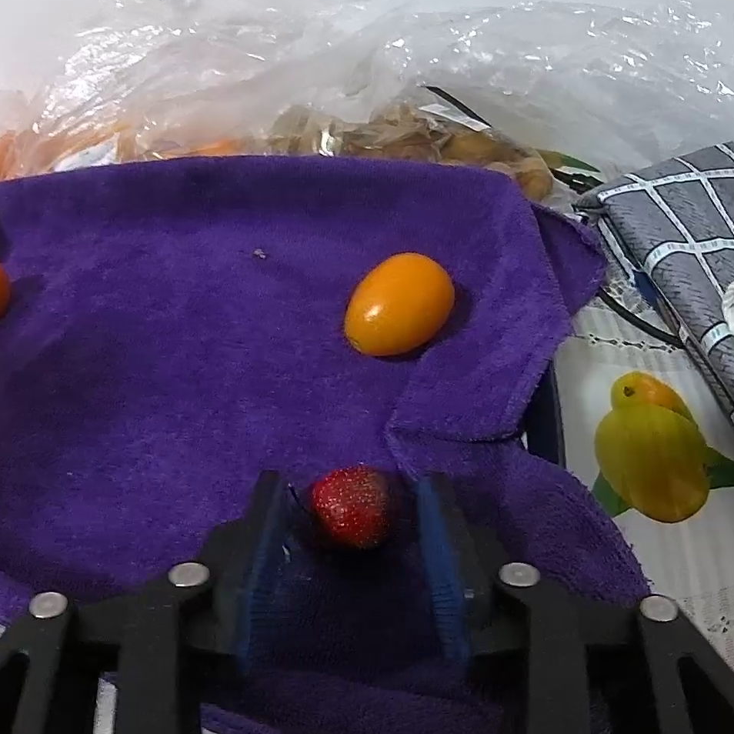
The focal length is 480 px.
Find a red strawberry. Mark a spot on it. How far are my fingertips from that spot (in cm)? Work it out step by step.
Where the fingertips would meet: pixel (356, 495), depth ~ 12.9 cm
Red strawberry: pixel (350, 498), depth ~ 11.3 cm
Ahead = object depth - fingertip depth = 11.3 - 12.9 = -1.6 cm
Right of the fingertips ~ -0.2 cm
Down from the fingertips ~ -0.4 cm
Distance = sqrt(ahead**2 + right**2 + down**2) = sqrt((-1.6)**2 + (-0.2)**2 + (-0.4)**2) = 1.7 cm
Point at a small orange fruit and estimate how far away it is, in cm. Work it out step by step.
Location: (402, 304)
Opposite edges: (357, 349), (440, 265)
Size in pixels = sqrt((440 - 357)**2 + (349 - 265)**2) = 118 px
True size ~ 4.0 cm
Distance from the camera = focal length * true size / size in pixels = 480 * 4.0 / 118 = 16.3 cm
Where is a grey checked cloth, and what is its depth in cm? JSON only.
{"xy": [675, 214], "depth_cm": 17.2}
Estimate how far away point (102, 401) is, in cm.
15.8
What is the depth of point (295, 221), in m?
0.215
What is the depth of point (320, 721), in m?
0.068
